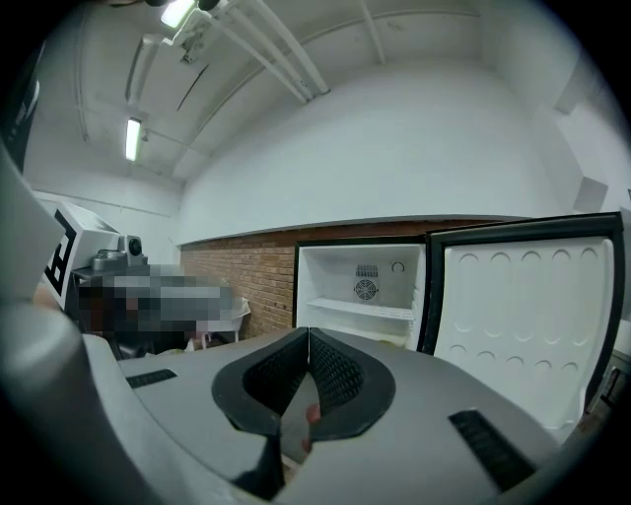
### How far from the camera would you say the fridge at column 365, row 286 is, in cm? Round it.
59 cm, roughly.

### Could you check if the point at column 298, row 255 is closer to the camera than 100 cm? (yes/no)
Yes.

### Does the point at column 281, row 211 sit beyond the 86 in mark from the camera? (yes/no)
No.

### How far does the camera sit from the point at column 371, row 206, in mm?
827 mm, roughly.

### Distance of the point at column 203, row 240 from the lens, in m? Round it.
I'd say 1.95 m.

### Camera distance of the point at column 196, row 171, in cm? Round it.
I'd estimate 260 cm.

